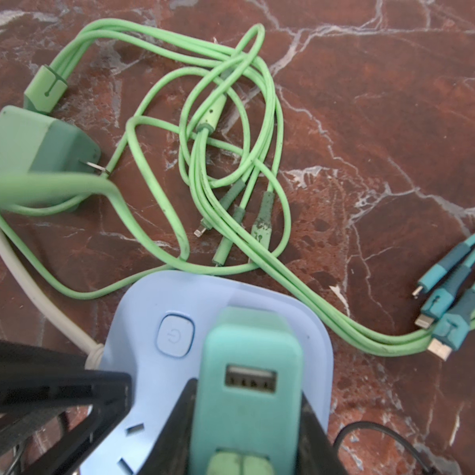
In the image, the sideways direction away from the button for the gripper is right.
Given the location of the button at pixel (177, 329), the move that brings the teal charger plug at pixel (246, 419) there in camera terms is 0.028 metres to the left, 0.005 metres up and 0.050 metres forward.
